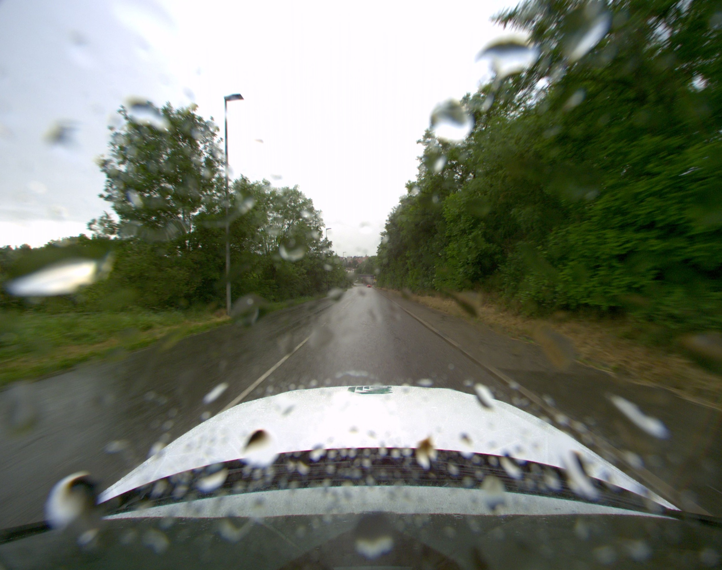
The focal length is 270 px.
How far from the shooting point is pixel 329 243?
3867 cm

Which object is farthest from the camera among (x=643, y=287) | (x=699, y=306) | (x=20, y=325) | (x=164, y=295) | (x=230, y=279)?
(x=230, y=279)

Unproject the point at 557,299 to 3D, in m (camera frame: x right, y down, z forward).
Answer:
(5.20, 0.42, 7.35)

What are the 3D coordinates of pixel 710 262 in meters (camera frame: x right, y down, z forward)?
(5.48, -0.33, 4.31)

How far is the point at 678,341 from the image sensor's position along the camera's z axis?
446cm

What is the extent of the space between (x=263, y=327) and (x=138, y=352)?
383 centimetres

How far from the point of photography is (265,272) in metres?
24.0

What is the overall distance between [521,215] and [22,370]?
12306mm

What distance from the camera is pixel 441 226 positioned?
56.4ft

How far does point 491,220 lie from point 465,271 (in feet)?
9.20

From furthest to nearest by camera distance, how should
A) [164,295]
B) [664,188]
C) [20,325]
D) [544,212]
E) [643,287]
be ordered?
1. [164,295]
2. [544,212]
3. [20,325]
4. [643,287]
5. [664,188]

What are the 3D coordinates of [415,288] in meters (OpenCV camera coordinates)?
(5.48, 0.53, 30.08)

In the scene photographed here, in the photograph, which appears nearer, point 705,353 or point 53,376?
point 705,353

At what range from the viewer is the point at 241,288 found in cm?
1798

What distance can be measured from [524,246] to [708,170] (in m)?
6.19

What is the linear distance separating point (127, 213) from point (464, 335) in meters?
13.9

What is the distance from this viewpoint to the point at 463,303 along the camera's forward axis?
14484mm

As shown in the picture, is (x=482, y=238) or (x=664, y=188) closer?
(x=664, y=188)

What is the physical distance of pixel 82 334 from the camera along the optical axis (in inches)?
260

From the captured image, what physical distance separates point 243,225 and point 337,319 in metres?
6.42

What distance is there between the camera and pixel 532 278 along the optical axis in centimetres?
824

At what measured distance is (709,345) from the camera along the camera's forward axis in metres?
4.08

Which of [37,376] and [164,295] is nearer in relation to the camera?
[37,376]
